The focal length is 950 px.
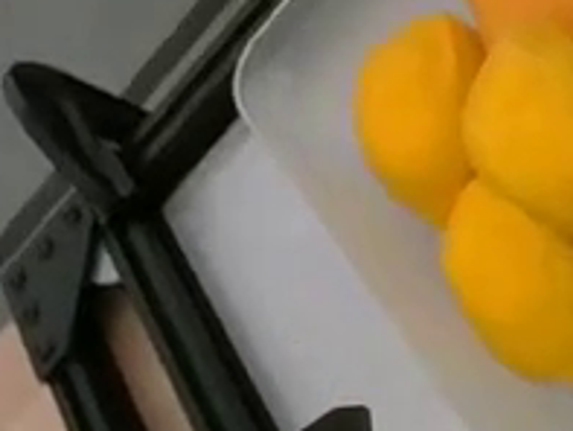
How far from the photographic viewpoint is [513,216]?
0.250 m

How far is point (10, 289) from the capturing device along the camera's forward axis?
447 millimetres

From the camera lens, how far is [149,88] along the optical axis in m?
1.937

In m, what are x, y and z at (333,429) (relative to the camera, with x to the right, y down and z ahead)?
(0.005, 0.022, 0.095)

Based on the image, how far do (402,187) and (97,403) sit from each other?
173 millimetres

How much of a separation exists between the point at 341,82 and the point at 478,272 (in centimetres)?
10.0

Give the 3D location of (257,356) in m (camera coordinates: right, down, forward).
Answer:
(-0.010, 0.055, 0.372)

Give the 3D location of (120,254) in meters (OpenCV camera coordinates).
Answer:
(-0.064, 0.017, 0.408)

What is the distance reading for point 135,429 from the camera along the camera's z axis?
39.8 centimetres

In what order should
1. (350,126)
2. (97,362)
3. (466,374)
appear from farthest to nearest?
(97,362), (350,126), (466,374)

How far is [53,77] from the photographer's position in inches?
18.04

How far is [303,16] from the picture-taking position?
1.029 feet

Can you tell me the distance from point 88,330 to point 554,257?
23.8 cm

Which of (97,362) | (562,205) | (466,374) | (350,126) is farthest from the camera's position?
(97,362)

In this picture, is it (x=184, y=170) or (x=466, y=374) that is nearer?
(x=466, y=374)

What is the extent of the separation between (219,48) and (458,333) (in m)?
0.162

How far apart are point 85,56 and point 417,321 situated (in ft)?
6.113

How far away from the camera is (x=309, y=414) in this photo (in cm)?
34.8

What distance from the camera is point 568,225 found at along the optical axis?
0.223 metres

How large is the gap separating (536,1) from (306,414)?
0.169 metres

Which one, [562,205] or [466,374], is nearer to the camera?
[562,205]

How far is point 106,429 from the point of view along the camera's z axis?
0.393 m
